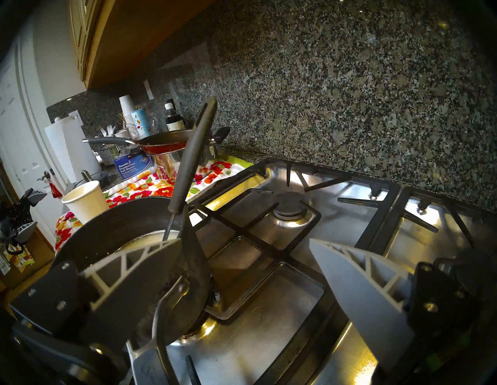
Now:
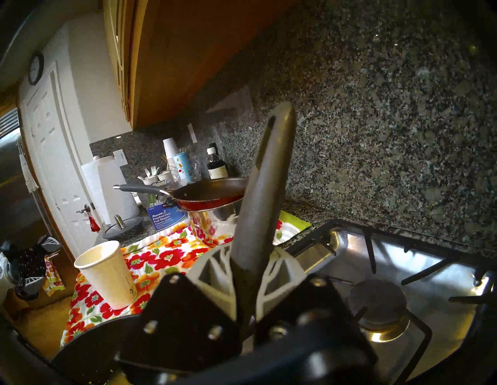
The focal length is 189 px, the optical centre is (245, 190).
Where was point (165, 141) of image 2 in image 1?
[121, 99]
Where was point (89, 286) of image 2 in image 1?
[70, 228]
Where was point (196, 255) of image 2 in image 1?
[163, 191]
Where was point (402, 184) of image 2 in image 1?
[317, 129]
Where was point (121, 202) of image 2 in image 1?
[84, 160]
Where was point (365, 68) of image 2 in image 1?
[292, 39]
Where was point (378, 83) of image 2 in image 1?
[301, 52]
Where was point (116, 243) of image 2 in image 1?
[96, 182]
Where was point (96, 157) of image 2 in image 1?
[58, 119]
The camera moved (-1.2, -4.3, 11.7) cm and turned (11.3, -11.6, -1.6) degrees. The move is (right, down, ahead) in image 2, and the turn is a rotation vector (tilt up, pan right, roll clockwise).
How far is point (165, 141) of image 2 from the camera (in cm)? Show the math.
In image 1: (121, 99)
Lens distortion: too large to triangulate
Depth by eye ≈ 105.4 cm
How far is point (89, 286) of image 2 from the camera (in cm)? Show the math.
In image 1: (70, 228)
Lens distortion: too large to triangulate
Depth by eye ≈ 37.9 cm
